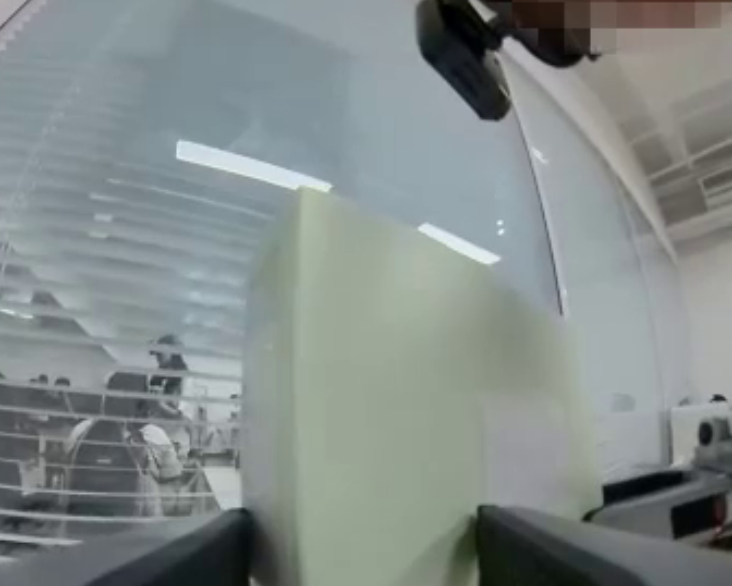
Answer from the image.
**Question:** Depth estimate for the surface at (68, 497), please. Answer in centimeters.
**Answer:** 18.7 centimeters.

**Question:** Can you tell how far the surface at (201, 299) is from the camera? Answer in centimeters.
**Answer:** 30.9 centimeters.

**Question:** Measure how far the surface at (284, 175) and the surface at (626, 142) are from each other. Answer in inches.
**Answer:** 121.2 inches.

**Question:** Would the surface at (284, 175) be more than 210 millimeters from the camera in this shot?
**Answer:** Yes.

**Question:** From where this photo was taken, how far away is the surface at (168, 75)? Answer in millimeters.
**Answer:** 348 millimeters.

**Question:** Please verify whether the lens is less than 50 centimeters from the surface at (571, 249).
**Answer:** No.

